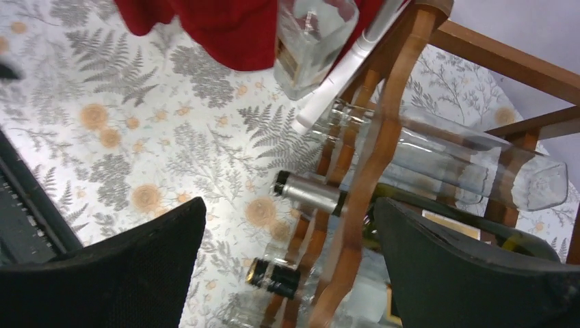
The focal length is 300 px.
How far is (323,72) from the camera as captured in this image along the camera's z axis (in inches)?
15.93

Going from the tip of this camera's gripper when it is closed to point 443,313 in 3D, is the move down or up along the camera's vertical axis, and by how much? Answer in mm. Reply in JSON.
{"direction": "down", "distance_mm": 23}

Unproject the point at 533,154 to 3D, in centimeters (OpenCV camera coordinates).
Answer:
(27.1, -1.4, 32.9)

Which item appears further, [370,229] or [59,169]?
[59,169]

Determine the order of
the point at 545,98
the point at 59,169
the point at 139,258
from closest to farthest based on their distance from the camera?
1. the point at 139,258
2. the point at 59,169
3. the point at 545,98

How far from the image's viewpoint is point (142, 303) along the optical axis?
0.284ft

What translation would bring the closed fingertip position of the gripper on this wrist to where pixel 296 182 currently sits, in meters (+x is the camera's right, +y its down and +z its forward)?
(0.005, -0.002, 0.164)

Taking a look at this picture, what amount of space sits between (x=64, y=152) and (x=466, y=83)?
0.665 metres

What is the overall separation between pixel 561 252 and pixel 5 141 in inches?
36.10

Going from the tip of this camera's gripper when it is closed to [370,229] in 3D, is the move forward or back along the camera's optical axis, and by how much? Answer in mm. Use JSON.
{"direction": "forward", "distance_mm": 153}

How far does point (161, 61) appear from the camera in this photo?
0.460m

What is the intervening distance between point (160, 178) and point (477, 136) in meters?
0.423

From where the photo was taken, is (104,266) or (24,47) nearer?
(104,266)

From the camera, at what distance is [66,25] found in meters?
0.449

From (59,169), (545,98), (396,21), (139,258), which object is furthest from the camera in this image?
(545,98)

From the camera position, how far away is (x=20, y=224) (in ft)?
1.368

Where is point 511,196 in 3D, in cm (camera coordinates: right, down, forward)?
(25.1, 3.3, 33.5)

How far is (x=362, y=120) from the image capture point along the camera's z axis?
329 mm

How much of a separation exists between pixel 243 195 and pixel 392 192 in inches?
9.12

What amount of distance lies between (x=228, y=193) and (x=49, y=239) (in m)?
0.261

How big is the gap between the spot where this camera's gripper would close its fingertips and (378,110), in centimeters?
13.2

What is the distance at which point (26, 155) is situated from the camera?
426 millimetres

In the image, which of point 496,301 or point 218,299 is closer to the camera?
point 496,301

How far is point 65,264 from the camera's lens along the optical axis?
0.065 metres

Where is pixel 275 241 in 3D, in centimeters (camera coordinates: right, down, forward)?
(-2.6, 11.4, 45.5)

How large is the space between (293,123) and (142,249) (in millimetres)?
375

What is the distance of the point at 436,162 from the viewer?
0.334 metres
